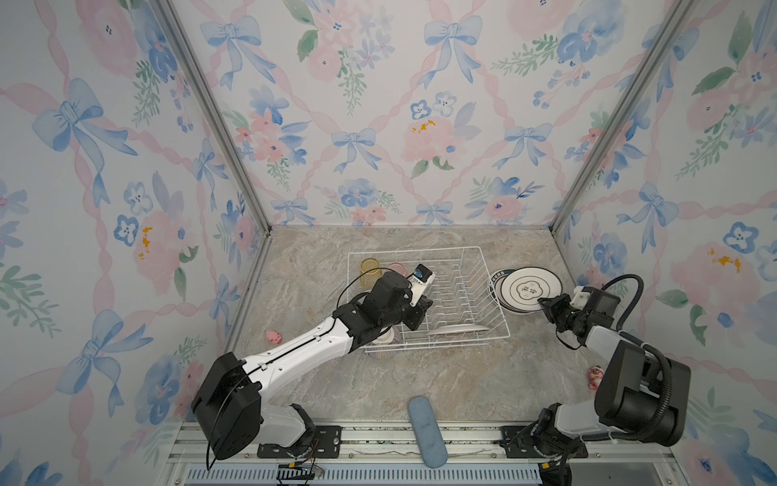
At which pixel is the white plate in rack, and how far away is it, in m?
(455, 327), 0.821 m
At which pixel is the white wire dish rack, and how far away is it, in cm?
(468, 306), 98.0 cm
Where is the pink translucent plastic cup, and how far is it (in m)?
(396, 267), 0.968 m
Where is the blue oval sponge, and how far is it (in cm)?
(423, 420), 76.3 cm
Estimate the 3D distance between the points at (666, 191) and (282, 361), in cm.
100.5
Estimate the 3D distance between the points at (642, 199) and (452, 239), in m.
0.589
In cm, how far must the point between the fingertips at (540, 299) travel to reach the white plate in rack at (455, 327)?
31.0
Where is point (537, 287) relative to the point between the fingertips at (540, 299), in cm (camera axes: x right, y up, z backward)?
0.5, 3.6, -3.1
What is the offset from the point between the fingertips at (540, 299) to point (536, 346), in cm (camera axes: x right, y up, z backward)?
-1.6, -14.1, 0.8
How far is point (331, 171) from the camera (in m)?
1.071
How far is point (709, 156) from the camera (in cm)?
65.7
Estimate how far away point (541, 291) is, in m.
0.943
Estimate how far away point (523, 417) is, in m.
0.796
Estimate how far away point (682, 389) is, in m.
0.447
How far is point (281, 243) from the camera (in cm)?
117.9
